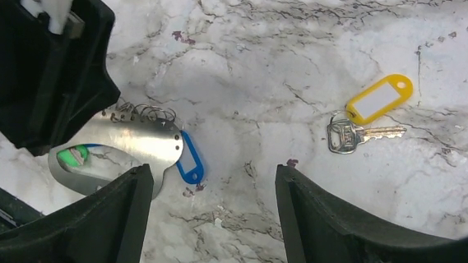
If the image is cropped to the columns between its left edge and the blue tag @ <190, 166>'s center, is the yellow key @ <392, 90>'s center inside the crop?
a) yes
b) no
b
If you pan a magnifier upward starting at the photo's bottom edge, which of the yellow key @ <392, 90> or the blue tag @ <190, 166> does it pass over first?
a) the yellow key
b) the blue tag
b
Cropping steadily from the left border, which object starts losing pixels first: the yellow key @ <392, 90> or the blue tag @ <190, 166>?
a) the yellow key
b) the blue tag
b
